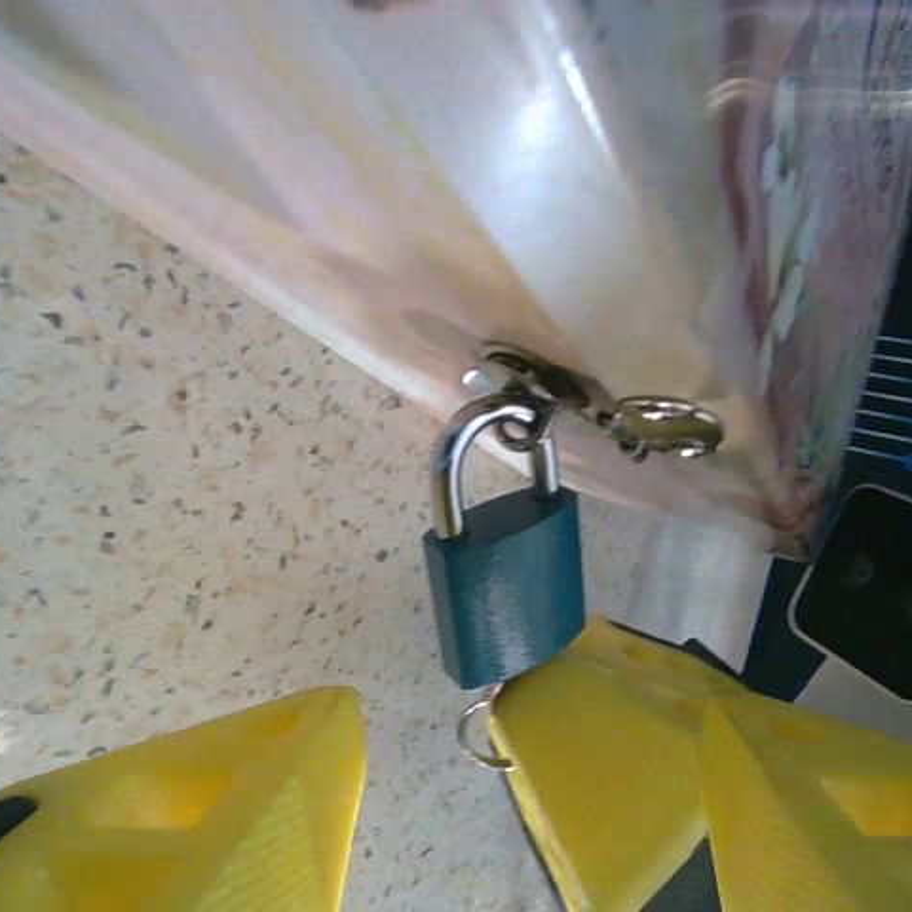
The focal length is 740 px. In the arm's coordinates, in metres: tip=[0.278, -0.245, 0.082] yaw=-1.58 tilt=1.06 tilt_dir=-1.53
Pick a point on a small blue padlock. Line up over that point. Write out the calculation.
Small blue padlock: at (506, 584)
Going straight down, the gripper lands at: (170, 571)
Offset right in the image: about 0.014 m
Offset up in the image: about 0.009 m
Image right, in the arm's axes = (cos(yaw), sin(yaw)) = (cos(-1.58), sin(-1.58)) = (-0.009, -1.000)
Image up, in the arm's axes = (-sin(yaw), cos(yaw)) = (1.000, -0.009)
Move = offset right * image right + offset up * image up = 0.014 * (-0.009, -1.000) + 0.009 * (1.000, -0.009) = (0.009, -0.014) m
Goal = tip + move = (0.278, -0.245) + (0.009, -0.014) = (0.287, -0.259) m
Distance to move = sqrt(0.009^2 + (-0.014)^2) = 0.017 m
Already lined up (within 0.02 m)? 0.017 < 0.02, so yes
